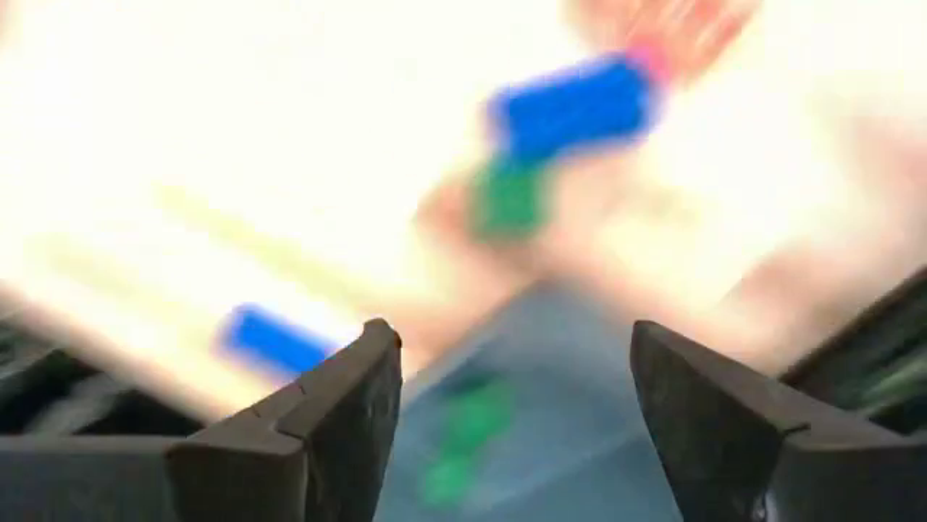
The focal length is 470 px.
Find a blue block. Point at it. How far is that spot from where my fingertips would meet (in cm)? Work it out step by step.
Where the fingertips would meet: at (516, 346), depth ≈ 10.9 cm
Blue block: at (587, 106), depth ≈ 19.1 cm
Ahead = object depth − fingertip depth = 19.1 − 10.9 = 8.2 cm
Right of the fingertips ≈ 3.7 cm
Down from the fingertips ≈ -8.4 cm
Straight-line distance = √(ahead² + right² + down²) = √(8.2² + 3.7² + (-8.4)²) = 12.3 cm
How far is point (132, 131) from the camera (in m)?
0.260
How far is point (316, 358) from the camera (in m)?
0.315
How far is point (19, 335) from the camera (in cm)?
34.2
